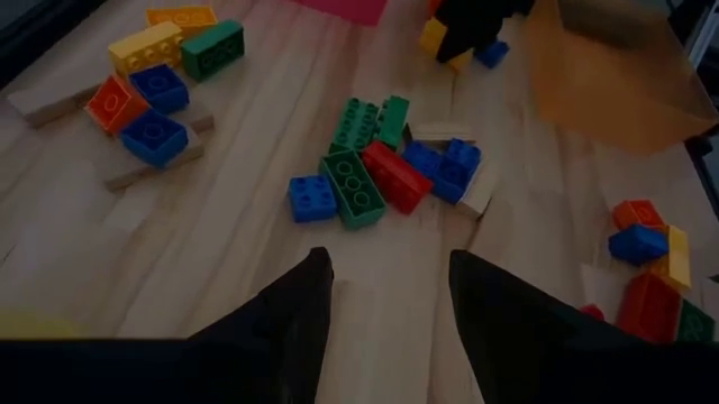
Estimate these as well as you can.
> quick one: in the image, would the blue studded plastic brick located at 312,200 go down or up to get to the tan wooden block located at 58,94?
Up
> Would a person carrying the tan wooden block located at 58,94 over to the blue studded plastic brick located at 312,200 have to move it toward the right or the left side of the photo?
Right
